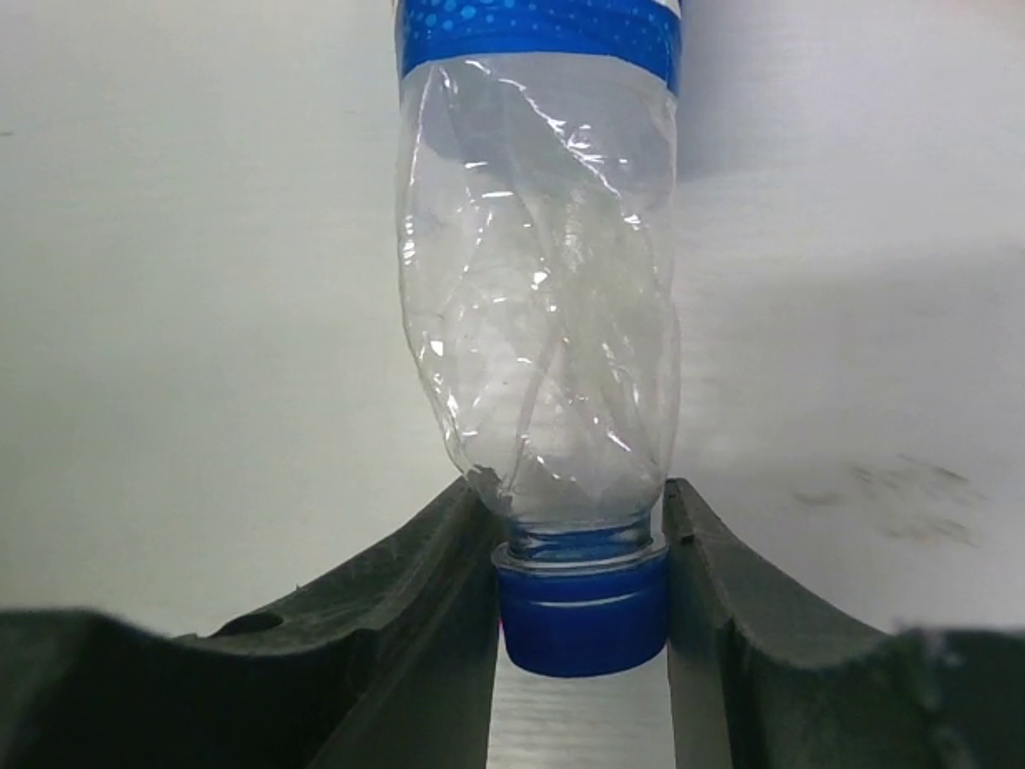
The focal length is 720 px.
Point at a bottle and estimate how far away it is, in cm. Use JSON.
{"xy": [538, 157], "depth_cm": 10.5}
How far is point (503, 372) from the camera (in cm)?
10.6
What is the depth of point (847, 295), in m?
0.149
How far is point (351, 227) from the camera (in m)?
0.169
